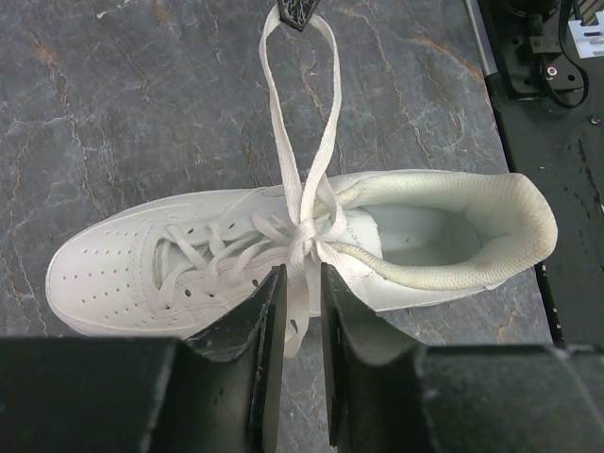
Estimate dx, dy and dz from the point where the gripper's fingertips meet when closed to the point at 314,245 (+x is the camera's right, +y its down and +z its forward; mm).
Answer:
(5, -11, 8)

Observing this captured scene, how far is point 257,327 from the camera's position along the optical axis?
0.088 metres

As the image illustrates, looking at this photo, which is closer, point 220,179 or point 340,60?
point 220,179

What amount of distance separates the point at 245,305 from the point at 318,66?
0.265 metres

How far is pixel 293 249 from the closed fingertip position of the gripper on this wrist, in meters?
0.014

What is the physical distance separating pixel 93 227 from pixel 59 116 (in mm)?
127

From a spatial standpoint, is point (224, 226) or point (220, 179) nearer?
point (224, 226)

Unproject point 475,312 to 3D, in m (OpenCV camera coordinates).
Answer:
(0.124, 0.063, 0.273)

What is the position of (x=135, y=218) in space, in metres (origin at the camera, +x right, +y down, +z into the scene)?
(-0.104, -0.006, 0.222)

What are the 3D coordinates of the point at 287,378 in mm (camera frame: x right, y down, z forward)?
(-14, 104, 255)

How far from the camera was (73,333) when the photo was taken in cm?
25.3

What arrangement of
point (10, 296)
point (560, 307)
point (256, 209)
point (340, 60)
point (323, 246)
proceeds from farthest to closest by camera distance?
point (340, 60)
point (560, 307)
point (10, 296)
point (256, 209)
point (323, 246)

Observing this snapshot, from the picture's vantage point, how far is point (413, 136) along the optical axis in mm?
304

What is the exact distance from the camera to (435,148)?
0.992 ft

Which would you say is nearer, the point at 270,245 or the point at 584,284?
the point at 270,245

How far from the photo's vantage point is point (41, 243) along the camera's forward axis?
266 mm

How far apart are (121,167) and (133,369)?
0.942 feet

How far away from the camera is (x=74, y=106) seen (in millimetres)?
292

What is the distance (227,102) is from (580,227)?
0.301 m

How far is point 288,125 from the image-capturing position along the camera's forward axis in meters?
0.299

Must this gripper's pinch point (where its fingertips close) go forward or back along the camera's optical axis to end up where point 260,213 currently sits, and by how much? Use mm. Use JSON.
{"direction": "forward", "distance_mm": 40}

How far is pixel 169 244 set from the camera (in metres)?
0.204

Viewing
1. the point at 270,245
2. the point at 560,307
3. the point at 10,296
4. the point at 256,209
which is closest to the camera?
the point at 270,245

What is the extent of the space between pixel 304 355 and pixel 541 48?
31.8cm

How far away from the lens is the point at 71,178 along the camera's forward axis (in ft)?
0.914

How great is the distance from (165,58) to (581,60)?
1.197 feet

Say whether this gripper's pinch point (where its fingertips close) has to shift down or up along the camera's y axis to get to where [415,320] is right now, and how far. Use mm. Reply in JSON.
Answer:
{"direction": "down", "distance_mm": 49}
